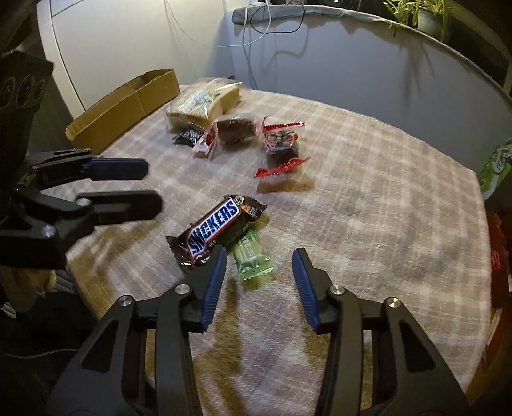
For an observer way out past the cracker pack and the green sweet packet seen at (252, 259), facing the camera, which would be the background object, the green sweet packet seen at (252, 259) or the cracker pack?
the green sweet packet
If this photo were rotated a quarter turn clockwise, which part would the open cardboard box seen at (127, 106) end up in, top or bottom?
top
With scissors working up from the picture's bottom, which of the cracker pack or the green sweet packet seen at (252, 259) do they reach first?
the green sweet packet
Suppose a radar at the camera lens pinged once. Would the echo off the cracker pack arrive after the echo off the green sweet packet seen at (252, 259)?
yes
